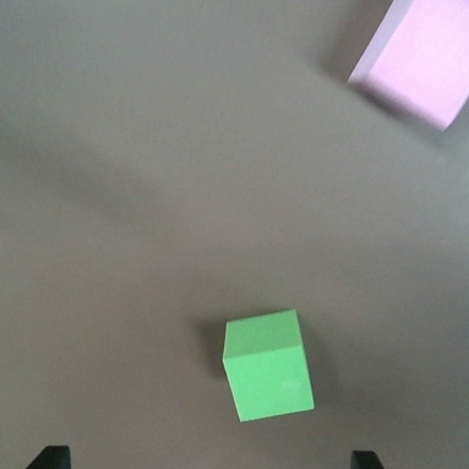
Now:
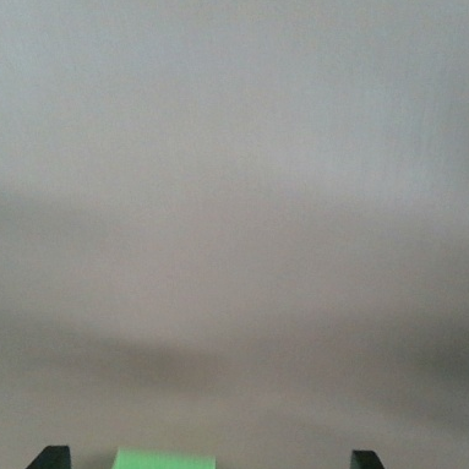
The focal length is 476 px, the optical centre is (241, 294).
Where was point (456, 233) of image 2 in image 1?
[439, 389]
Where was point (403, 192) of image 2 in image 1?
[416, 361]
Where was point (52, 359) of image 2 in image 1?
[182, 396]
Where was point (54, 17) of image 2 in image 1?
[249, 222]
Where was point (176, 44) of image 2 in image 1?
[315, 254]
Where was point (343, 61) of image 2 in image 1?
[407, 287]
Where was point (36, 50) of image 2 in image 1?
[232, 236]
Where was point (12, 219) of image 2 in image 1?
[186, 319]
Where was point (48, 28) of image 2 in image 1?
[243, 227]
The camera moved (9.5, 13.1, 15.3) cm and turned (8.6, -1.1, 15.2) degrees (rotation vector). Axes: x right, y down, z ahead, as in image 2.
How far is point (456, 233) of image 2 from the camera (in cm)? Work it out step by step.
Match in image 1: (439, 389)
Lens distortion: small
Corrected for the turn = (439, 389) rotated by (-8.6, 1.1, -15.2) degrees = (485, 406)
Shift in y = 406 - 233 = 173 px
Pixels from centre = 406 - 294 = 112 px
Depth = (focal length * move down - pixels from centre * move ahead) / shift = (476 * 13.1 - 112 * 15.3) / 173 = (6235.6 - 1713.6) / 173 = 4522 / 173 = 26.1 cm
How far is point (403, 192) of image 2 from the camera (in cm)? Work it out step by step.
Match in image 1: (416, 361)
Lens distortion: small
Corrected for the turn = (416, 361) rotated by (-8.6, 1.1, -15.2) degrees = (452, 384)
Shift in y = 384 - 192 = 192 px
Pixels from centre = 384 - 294 = 90 px
Depth = (focal length * move down - pixels from centre * move ahead) / shift = (476 * 13.1 - 90 * 15.3) / 192 = (6235.6 - 1377) / 192 = 4858.6 / 192 = 25.3 cm
